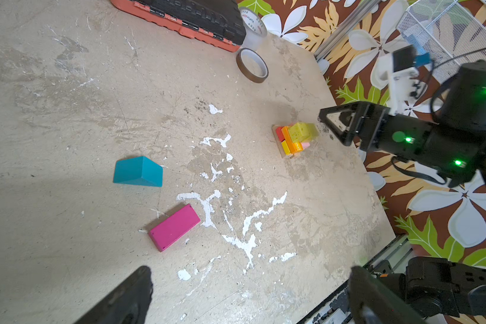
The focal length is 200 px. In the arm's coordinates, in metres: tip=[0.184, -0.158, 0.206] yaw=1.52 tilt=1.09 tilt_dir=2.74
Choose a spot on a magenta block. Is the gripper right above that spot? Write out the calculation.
Magenta block: at (174, 227)
Where the gripper would land: (155, 286)
Gap right in the picture ≈ 0.006 m
Gap up in the picture ≈ 0.062 m
Picture right, in the arm's axes = (cos(yaw), sin(yaw)) = (cos(1.52), sin(1.52)) = (0.051, 0.999)
Picture up, in the arm's axes = (-sin(yaw), cos(yaw)) = (-0.999, 0.051)
Move = gap right * picture right + gap up * picture up = 0.006 * (0.051, 0.999) + 0.062 * (-0.999, 0.051) = (-0.062, 0.009) m
New position = tip + move = (0.184, -0.158) + (-0.062, 0.009) = (0.122, -0.149) m
Length of the move = sqrt((-0.062)^2 + 0.009^2) = 0.063 m
Lined up (within 0.02 m)? 0.063 >= 0.02, so no
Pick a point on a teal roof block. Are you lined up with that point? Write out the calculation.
Teal roof block: at (138, 172)
Where the gripper would land: (155, 286)
Gap right in the picture ≈ -0.051 m
Gap up in the picture ≈ 0.117 m
Picture right, in the arm's axes = (cos(yaw), sin(yaw)) = (cos(1.52), sin(1.52)) = (0.051, 0.999)
Picture up, in the arm's axes = (-sin(yaw), cos(yaw)) = (-0.999, 0.051)
Move = gap right * picture right + gap up * picture up = -0.051 * (0.051, 0.999) + 0.117 * (-0.999, 0.051) = (-0.119, -0.045) m
New position = tip + move = (0.184, -0.158) + (-0.119, -0.045) = (0.065, -0.203) m
Length of the move = sqrt((-0.119)^2 + (-0.045)^2) = 0.127 m
Lined up (within 0.02 m)? 0.127 >= 0.02, so no
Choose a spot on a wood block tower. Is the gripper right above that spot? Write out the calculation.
Wood block tower: at (294, 137)
Where the gripper would land: (155, 286)
Gap right in the picture ≈ 0.208 m
Gap up in the picture ≈ 0.255 m
Picture right, in the arm's axes = (cos(yaw), sin(yaw)) = (cos(1.52), sin(1.52)) = (0.051, 0.999)
Picture up, in the arm's axes = (-sin(yaw), cos(yaw)) = (-0.999, 0.051)
Move = gap right * picture right + gap up * picture up = 0.208 * (0.051, 0.999) + 0.255 * (-0.999, 0.051) = (-0.244, 0.221) m
New position = tip + move = (0.184, -0.158) + (-0.244, 0.221) = (-0.060, 0.063) m
Length of the move = sqrt((-0.244)^2 + 0.221^2) = 0.329 m
Lined up (within 0.02 m)? 0.329 >= 0.02, so no
